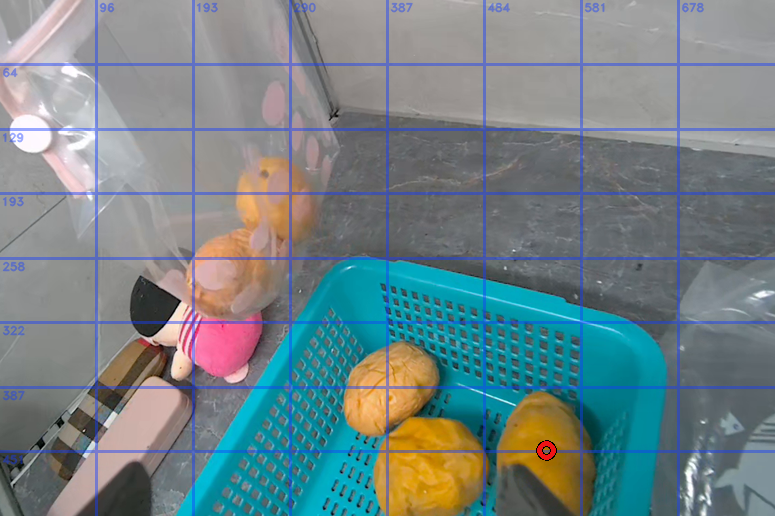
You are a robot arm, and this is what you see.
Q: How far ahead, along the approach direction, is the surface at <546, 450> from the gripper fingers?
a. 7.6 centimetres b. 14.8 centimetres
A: b
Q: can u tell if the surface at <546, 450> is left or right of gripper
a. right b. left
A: a
